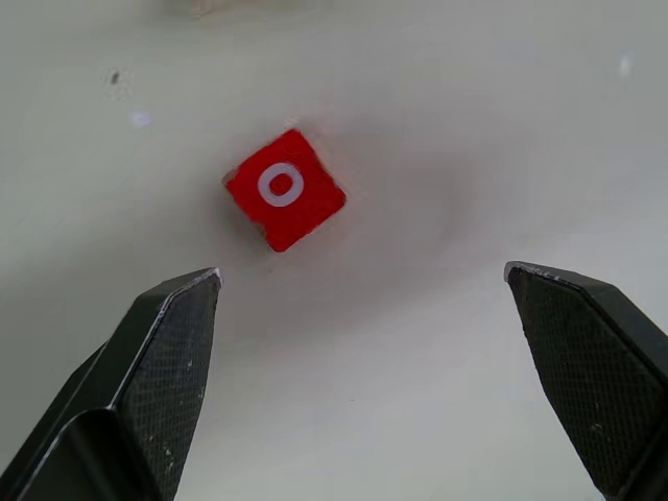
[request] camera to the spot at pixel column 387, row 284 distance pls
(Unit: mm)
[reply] Approximately 147 mm
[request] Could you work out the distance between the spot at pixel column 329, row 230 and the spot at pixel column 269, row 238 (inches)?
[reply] Approximately 0.9 in
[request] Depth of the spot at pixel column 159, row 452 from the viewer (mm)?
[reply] Approximately 64 mm
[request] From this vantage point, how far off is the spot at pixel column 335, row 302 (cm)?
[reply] Approximately 14.5 cm
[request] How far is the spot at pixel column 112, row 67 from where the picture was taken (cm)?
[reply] Approximately 13.1 cm
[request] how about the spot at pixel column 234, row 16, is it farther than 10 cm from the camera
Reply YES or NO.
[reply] YES
